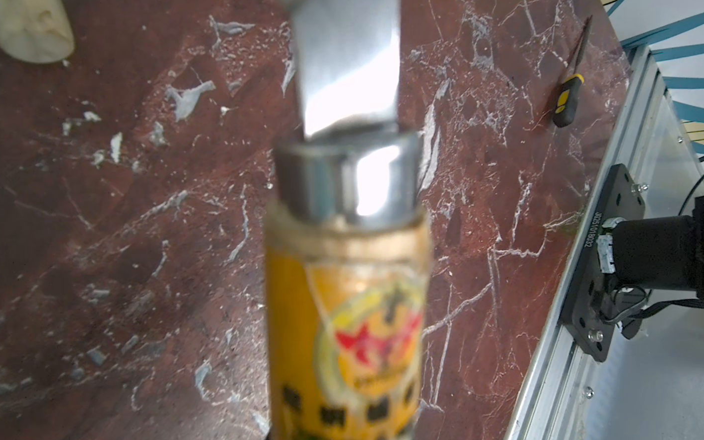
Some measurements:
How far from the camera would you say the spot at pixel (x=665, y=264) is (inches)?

12.0

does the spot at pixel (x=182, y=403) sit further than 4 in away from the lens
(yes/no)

Yes

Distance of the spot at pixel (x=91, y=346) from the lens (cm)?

13.1

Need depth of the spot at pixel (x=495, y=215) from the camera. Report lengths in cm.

27.9

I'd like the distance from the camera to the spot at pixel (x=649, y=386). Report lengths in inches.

15.3

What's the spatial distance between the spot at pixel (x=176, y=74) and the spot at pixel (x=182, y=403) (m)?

0.144

